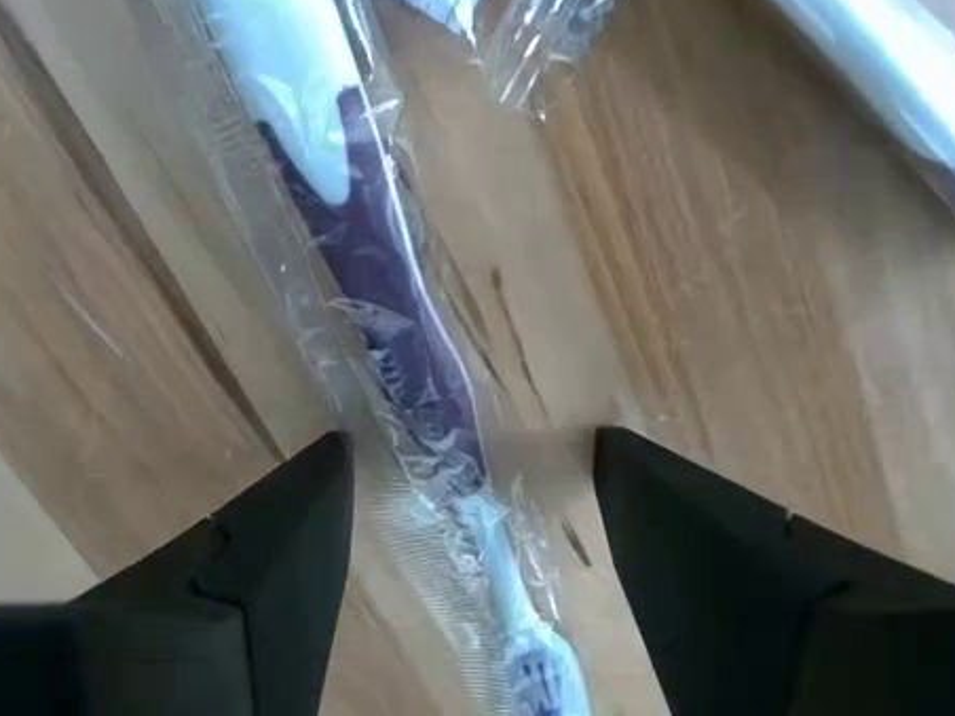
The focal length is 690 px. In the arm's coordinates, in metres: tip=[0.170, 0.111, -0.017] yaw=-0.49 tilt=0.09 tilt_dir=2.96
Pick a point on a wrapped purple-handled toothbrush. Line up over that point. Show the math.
Wrapped purple-handled toothbrush: pixel (406, 379)
Where the gripper would land: (492, 452)
Error right in the picture: about -0.012 m
Error up in the picture: about 0.015 m
Picture right, in the arm's axes = (cos(yaw), sin(yaw)) = (cos(-0.49), sin(-0.49)) = (0.882, -0.471)
Picture up, in the arm's axes = (-sin(yaw), cos(yaw)) = (0.471, 0.882)
Move = error right * picture right + error up * picture up = -0.012 * (0.882, -0.471) + 0.015 * (0.471, 0.882) = (-0.004, 0.019) m
New position = tip + move = (0.170, 0.111) + (-0.004, 0.019) = (0.166, 0.130) m
Length of the move = sqrt((-0.004)^2 + 0.019^2) = 0.019 m
Already lined up (within 0.02 m)? 0.019 < 0.02, so yes
